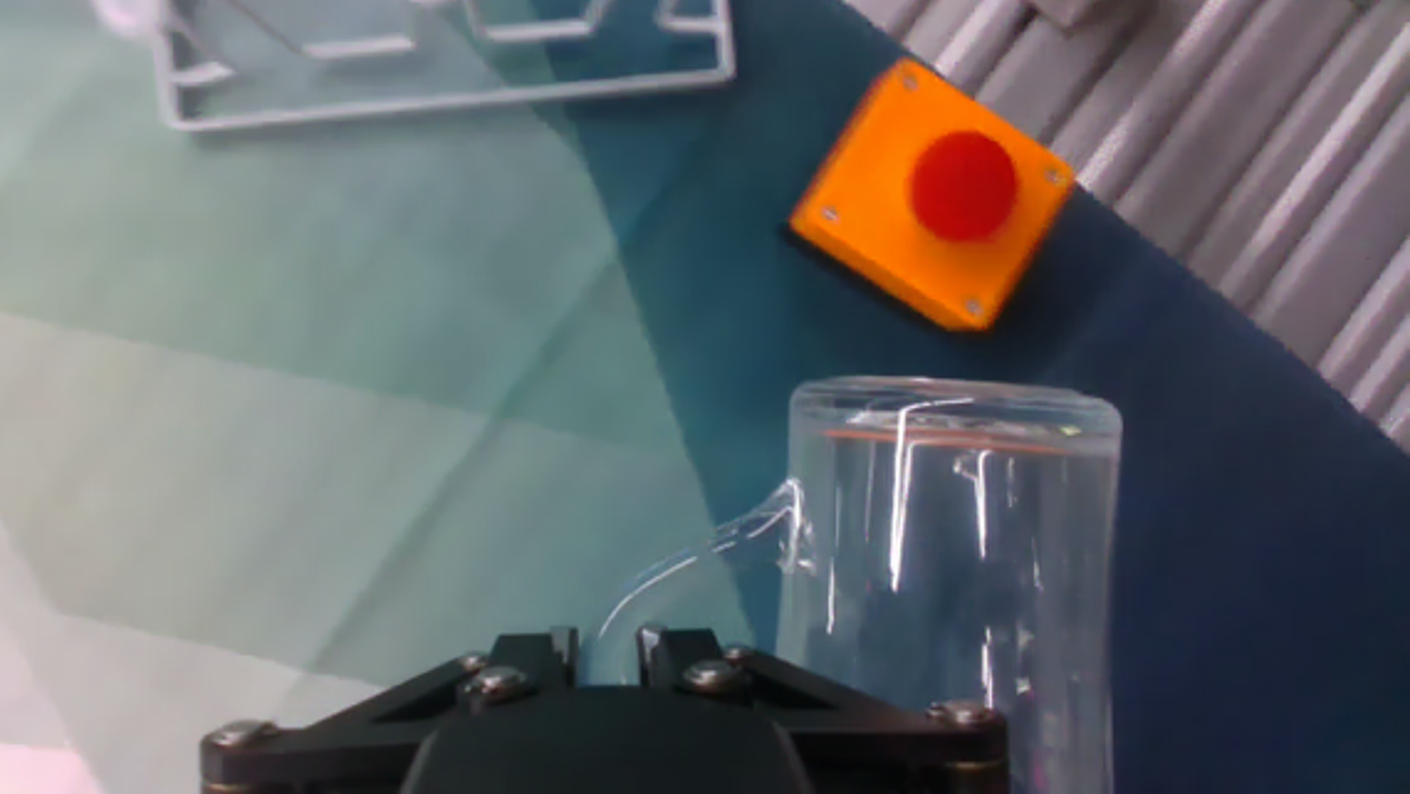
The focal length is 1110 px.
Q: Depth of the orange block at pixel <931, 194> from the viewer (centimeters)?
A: That's 44.1 cm.
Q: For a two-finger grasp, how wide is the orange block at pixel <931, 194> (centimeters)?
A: I'd say 8.6 cm.
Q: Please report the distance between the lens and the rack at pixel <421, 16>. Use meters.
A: I'd estimate 0.495 m.
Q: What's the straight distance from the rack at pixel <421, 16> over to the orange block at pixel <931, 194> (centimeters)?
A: Roughly 23.4 cm.
